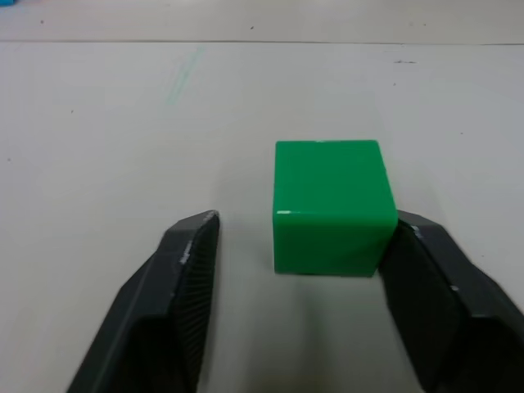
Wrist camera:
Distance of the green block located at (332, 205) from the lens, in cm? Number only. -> 7.9
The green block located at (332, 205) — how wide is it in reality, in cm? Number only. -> 3.0
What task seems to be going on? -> Picking up or placing a block.
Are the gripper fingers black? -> Yes, they are black.
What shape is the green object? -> The green object is shaped like a cube.
